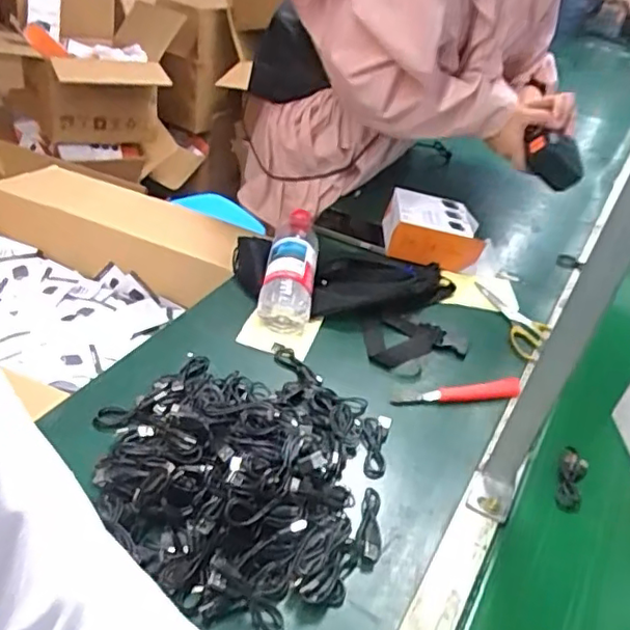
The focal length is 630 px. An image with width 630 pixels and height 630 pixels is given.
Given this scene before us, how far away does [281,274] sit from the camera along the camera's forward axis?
0.778 meters

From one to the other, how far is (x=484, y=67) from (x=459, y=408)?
20.67 inches

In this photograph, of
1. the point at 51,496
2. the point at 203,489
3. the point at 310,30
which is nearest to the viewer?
the point at 51,496

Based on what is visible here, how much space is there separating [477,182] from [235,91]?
1.070 meters

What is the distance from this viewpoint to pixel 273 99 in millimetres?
1104

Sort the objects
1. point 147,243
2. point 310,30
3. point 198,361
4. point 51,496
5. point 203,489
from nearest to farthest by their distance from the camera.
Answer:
point 51,496 < point 203,489 < point 198,361 < point 310,30 < point 147,243

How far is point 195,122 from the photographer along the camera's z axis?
2.316 metres

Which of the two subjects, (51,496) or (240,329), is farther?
(240,329)

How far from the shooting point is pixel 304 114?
1.026 meters

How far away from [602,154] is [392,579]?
4.182 feet

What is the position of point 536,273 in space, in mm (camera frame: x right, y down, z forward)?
(359, -67, 1035)

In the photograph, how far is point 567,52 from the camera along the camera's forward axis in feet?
7.941

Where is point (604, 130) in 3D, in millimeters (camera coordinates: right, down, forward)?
(726, -462, 1613)

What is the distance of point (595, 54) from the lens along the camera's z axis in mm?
2388

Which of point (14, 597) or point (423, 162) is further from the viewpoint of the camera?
point (423, 162)

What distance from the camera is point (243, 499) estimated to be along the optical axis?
509 mm

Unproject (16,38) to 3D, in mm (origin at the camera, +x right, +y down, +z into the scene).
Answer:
(-935, -863, 1983)

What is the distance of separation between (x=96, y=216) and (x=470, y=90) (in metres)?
0.634

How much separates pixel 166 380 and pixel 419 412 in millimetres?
284

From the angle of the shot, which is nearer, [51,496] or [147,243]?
[51,496]

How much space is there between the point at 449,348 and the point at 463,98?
1.232 feet

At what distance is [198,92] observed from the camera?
7.274ft

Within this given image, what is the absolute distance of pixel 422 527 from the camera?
583 mm
